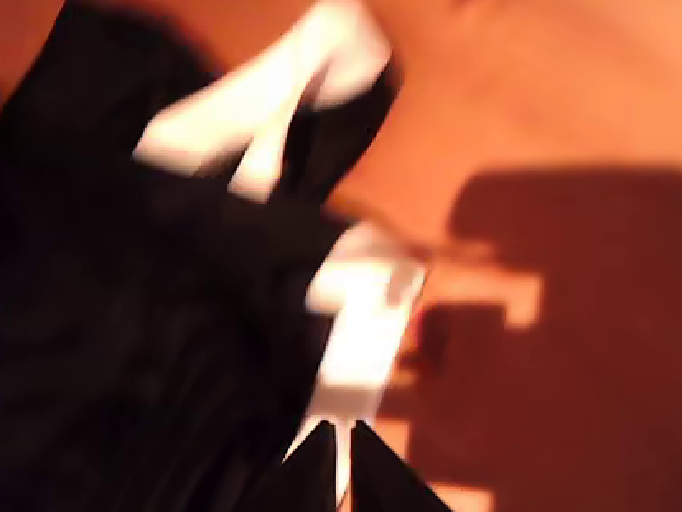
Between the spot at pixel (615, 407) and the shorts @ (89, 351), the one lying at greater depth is the shorts @ (89, 351).
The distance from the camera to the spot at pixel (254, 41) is 354mm.
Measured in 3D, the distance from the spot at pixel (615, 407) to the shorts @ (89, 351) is 219mm.
